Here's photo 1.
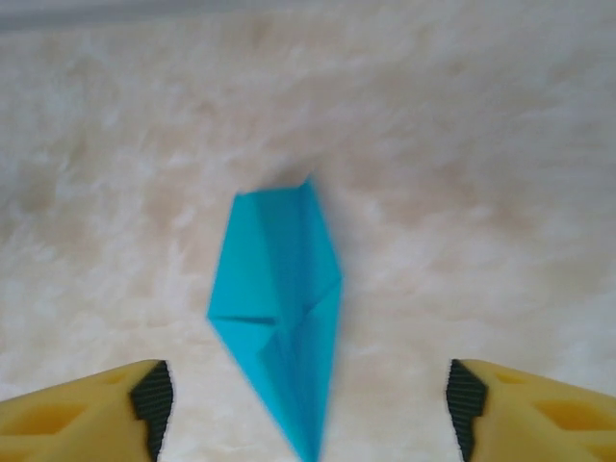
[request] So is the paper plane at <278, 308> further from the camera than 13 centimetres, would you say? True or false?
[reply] true
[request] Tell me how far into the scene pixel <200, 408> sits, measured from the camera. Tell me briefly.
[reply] 27.8 centimetres or so.
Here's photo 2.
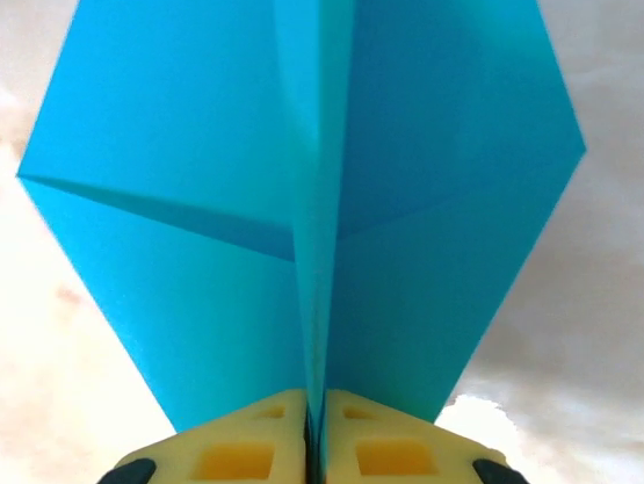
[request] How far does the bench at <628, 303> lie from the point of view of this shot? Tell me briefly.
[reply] Its depth is about 9.4 centimetres.
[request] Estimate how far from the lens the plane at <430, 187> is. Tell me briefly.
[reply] 7.5 centimetres or so.
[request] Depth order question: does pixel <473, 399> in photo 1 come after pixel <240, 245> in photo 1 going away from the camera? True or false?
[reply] false
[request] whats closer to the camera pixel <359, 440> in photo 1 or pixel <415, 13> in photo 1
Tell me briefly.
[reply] Pixel <359, 440> in photo 1 is nearer.
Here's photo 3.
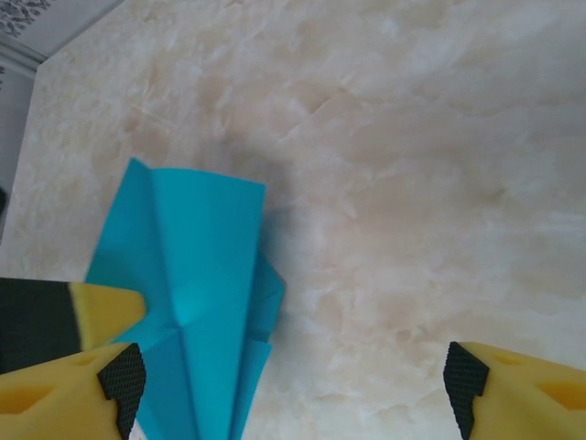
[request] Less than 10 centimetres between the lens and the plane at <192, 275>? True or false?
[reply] false
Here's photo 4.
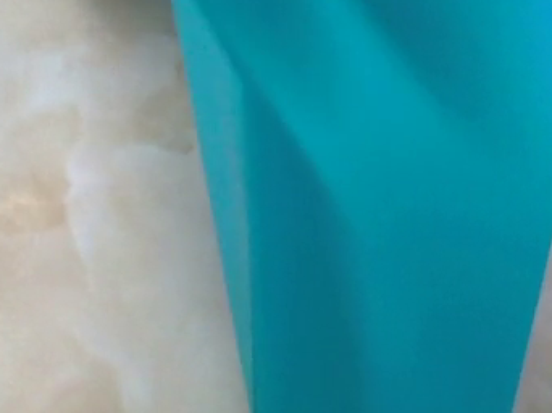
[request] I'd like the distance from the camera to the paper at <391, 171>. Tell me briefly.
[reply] Roughly 11.9 centimetres from the viewpoint.
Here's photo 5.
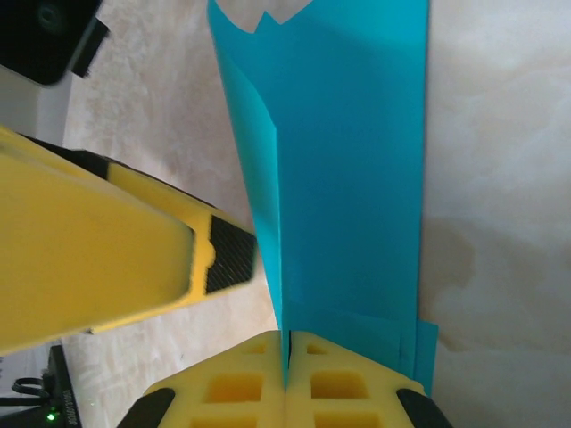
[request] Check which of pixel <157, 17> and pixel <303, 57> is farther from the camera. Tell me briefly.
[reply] Looks like pixel <157, 17>.
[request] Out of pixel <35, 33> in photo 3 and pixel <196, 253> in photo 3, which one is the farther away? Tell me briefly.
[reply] It's pixel <35, 33> in photo 3.
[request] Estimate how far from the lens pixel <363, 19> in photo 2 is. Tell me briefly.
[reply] Approximately 7.1 centimetres.
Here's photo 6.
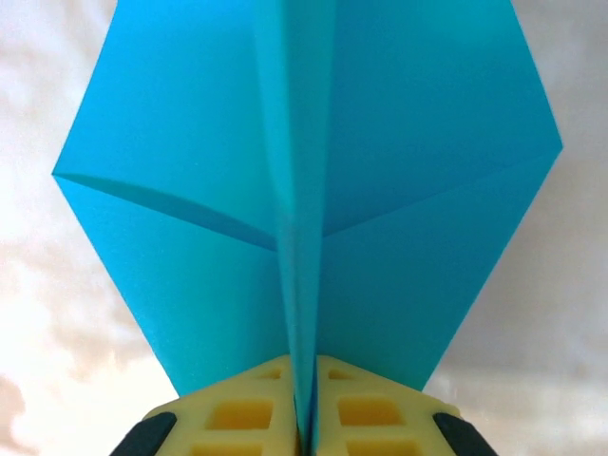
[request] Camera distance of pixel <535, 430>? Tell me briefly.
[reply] Estimated at 9.7 centimetres.
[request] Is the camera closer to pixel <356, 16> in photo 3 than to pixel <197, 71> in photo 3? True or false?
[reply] true
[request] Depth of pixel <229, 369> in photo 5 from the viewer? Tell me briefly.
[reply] Roughly 7.1 centimetres.
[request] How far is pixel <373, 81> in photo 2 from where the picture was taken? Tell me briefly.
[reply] Approximately 7.3 centimetres.
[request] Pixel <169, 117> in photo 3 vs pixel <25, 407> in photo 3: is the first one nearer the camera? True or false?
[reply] false
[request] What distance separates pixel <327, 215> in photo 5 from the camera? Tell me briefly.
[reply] That's 10.6 centimetres.
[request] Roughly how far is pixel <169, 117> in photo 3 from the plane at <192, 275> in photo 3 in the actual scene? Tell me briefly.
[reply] They're about 23.3 centimetres apart.
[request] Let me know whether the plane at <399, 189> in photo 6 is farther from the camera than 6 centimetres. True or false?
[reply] true
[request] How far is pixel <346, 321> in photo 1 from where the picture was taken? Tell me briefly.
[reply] About 27.9 centimetres from the camera.
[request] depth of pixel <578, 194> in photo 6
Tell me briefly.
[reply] Roughly 8.7 centimetres.
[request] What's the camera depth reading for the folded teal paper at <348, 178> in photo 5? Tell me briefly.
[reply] The camera is 10.2 centimetres from the folded teal paper at <348, 178> in photo 5.
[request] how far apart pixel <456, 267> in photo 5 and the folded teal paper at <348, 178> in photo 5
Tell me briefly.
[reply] 3.7 centimetres or so.
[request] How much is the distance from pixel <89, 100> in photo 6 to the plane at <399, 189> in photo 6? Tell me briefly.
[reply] The distance is about 6.8 centimetres.
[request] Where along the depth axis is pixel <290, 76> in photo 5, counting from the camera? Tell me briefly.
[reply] Somewhere near 12.0 centimetres.
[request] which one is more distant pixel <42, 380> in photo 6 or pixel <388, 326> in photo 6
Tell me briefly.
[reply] pixel <42, 380> in photo 6
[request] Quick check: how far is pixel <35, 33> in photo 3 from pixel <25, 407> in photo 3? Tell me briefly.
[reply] Close to 78.4 centimetres.
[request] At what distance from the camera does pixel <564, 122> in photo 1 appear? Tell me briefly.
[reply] About 29.3 centimetres from the camera.
